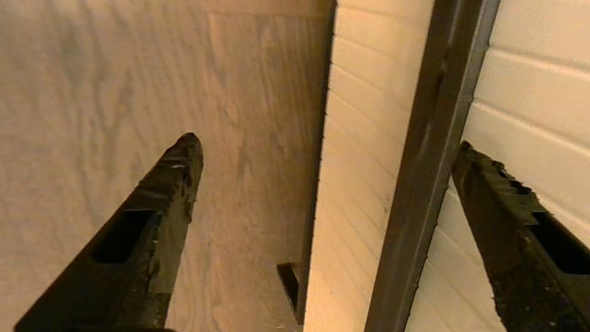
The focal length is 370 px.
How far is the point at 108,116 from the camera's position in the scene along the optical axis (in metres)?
0.376

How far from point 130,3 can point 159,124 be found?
11.8 centimetres

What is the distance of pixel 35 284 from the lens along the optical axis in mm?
421

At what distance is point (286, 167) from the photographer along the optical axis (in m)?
0.476

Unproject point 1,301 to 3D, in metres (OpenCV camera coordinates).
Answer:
(-0.334, 0.154, 0.415)

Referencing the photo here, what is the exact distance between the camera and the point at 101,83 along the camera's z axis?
0.363 meters

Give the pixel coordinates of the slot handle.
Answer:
(432, 154)

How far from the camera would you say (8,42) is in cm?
32.5

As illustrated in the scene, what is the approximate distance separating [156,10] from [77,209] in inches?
8.95

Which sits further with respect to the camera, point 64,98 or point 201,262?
point 201,262

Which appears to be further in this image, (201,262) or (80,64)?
(201,262)

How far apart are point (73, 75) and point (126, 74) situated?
46 mm

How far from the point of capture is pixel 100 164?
1.286 ft

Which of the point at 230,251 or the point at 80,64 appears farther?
the point at 230,251

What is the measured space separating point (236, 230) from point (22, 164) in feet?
0.803

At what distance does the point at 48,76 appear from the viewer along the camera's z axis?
13.59 inches

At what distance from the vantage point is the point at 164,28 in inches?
14.36

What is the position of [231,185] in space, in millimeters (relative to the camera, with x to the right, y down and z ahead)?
(-78, 25, 460)
